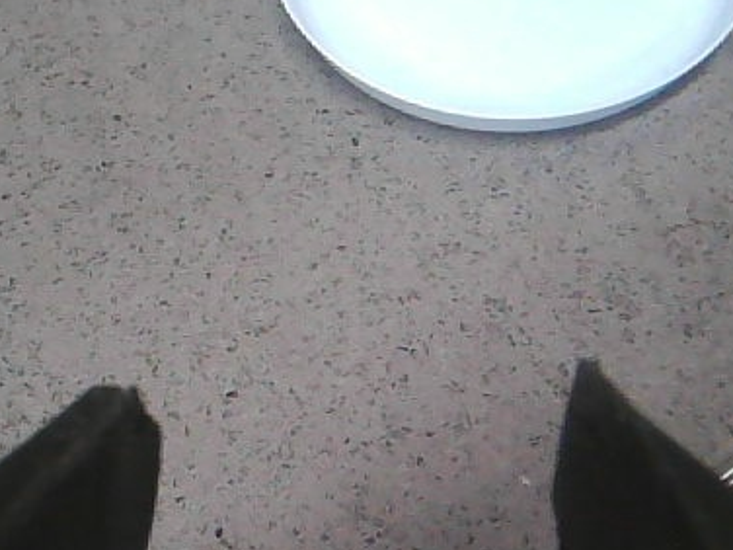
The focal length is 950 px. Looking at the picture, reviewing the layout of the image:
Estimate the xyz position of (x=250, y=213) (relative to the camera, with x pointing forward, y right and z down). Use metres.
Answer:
(0.328, -0.040, -0.021)

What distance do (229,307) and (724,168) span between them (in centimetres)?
17.3

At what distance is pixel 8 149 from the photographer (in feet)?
1.137

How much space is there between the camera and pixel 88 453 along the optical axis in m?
0.099

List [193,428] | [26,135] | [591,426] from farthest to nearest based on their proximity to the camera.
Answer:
1. [26,135]
2. [193,428]
3. [591,426]

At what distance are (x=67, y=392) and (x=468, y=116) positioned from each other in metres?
0.159

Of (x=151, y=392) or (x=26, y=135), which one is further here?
(x=26, y=135)

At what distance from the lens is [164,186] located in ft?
1.101

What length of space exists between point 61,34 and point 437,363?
7.93 inches

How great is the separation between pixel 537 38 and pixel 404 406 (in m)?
0.150

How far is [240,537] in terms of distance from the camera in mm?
276

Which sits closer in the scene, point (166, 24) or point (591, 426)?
point (591, 426)

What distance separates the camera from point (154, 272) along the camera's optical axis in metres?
0.319

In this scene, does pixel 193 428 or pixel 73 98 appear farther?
pixel 73 98

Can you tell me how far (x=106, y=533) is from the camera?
0.339 ft

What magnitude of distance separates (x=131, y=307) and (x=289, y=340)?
5.4 cm

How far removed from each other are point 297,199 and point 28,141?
10.4cm

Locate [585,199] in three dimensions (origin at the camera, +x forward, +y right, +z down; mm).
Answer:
(324, 74, -25)

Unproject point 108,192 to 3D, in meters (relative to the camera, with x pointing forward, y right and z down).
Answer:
(0.335, -0.091, -0.029)

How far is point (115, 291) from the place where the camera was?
316 millimetres

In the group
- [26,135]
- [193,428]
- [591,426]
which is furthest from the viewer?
[26,135]

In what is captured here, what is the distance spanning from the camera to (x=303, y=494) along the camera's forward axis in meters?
0.281

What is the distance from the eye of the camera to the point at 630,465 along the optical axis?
100 mm
